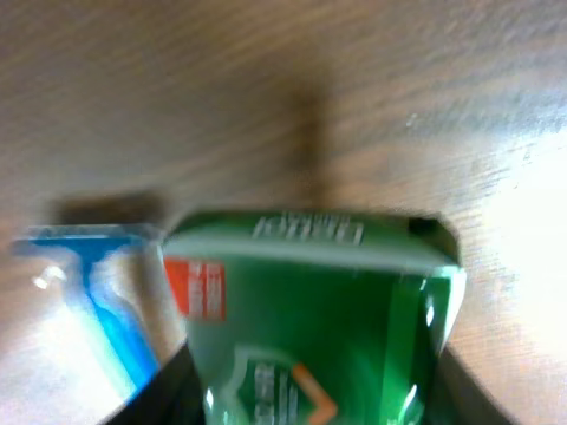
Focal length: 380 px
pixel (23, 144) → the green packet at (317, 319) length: 0.106 m
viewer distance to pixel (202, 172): 0.112 m
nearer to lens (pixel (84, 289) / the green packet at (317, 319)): the green packet at (317, 319)
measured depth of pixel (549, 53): 0.085 m
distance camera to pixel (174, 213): 0.121 m
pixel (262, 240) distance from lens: 0.063 m
